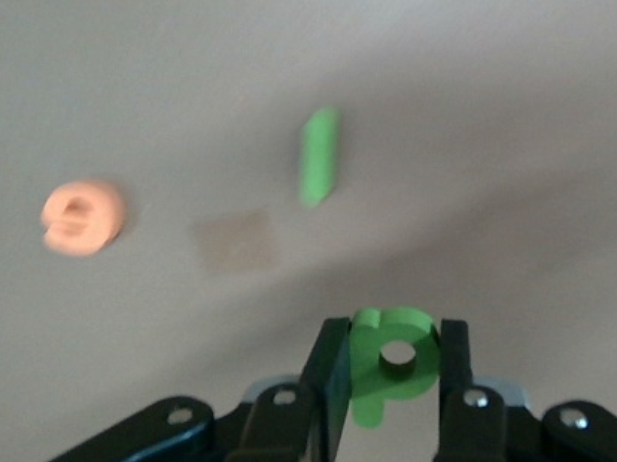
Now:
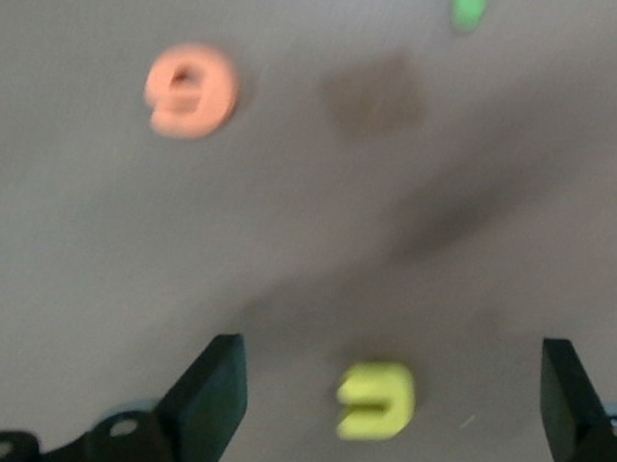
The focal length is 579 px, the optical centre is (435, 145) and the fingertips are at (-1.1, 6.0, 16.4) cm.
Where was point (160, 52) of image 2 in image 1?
[56, 187]
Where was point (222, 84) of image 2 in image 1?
[106, 217]
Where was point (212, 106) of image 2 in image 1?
[96, 233]
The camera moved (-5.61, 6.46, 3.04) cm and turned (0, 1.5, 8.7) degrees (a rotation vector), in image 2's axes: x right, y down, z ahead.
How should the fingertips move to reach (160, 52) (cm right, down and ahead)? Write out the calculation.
In image 1: (56, 187)
Lens distortion: small
With the camera's turn undone = (56, 187) rotated by (0, -1.5, -8.7) degrees = (45, 247)
Disparity in y = 247 - 52 = 195 px
Pixels from centre = 247 - 145 = 102 px
Depth = (focal length * move down - pixels from centre * move ahead) / disparity = (579 * 6.46 - 102 * 3.04) / 195 = (3740.34 - 310.08) / 195 = 3430.26 / 195 = 17.6 cm
Right of the camera = (x - centre x) * depth / focal length = (160 - 435) * 17.6 / 579 = -8.4 cm
Down from the camera = (y - centre y) * depth / focal length = (52 - 145) * 17.6 / 579 = -2.8 cm
From the fingertips = (right, down, depth) - fingertips = (-8.4, -2.8, 17.6) - (-1.1, 6.0, 16.4) = (-7.3, -8.8, 1.2) cm
Would closing now pinch that exact spot? no
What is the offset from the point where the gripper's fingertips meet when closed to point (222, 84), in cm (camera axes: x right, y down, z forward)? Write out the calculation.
In image 1: (106, 217)
Lens distortion: small
With the camera's turn undone = (106, 217) rotated by (0, -1.5, -8.7) degrees = (101, 269)
Disparity in y = 269 - 84 = 185 px
Pixels from centre = 269 - 145 = 124 px
Depth = (focal length * move down - pixels from centre * move ahead) / disparity = (579 * 6.46 - 124 * 3.04) / 185 = (3740.34 - 376.96) / 185 = 3363.38 / 185 = 18.2 cm
Right of the camera = (x - centre x) * depth / focal length = (222 - 435) * 18.2 / 579 = -6.7 cm
Down from the camera = (y - centre y) * depth / focal length = (84 - 145) * 18.2 / 579 = -1.9 cm
From the fingertips = (right, down, depth) - fingertips = (-6.7, -1.9, 18.2) - (-1.1, 6.0, 16.4) = (-5.6, -7.9, 1.8) cm
Would closing now pinch that exact spot? no
